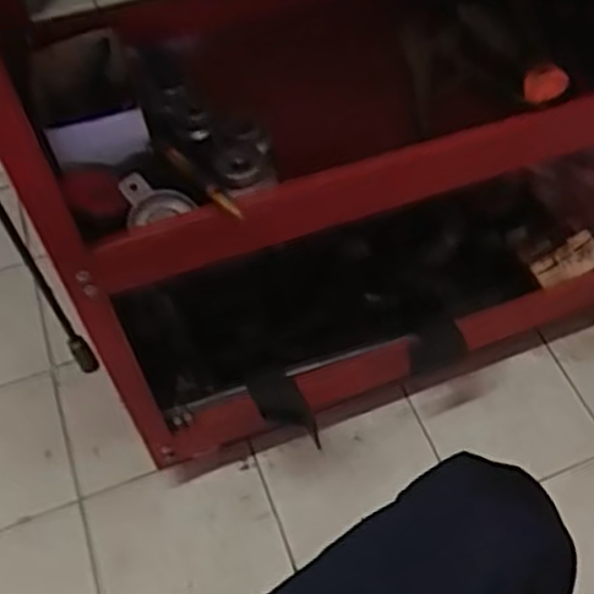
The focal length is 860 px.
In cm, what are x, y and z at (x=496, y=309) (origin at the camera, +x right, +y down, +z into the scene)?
(25.2, 1.6, 105.3)

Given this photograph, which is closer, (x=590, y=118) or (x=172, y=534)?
(x=590, y=118)

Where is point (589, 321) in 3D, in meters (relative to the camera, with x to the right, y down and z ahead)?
(0.399, 0.034, 1.120)

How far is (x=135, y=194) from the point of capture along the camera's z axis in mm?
808

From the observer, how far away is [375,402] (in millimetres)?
1100

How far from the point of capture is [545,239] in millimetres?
1085

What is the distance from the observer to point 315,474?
106.6cm

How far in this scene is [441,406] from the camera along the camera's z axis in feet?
3.605

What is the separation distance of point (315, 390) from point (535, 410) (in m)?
0.269

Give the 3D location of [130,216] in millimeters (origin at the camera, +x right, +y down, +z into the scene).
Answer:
(-139, -71, 783)

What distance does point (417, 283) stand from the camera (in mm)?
1044

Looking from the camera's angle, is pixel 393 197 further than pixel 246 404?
No

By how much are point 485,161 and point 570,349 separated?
41.5cm

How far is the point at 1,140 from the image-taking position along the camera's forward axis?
2.277ft

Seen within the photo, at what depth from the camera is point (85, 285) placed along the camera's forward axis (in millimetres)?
765

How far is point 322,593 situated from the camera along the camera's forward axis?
52.2 centimetres

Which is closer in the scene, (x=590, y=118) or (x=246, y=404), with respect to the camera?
(x=590, y=118)

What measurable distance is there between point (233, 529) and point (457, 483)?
0.569m

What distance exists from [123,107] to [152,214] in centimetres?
11.8

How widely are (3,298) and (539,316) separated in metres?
0.768

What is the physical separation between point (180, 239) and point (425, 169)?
0.231 m
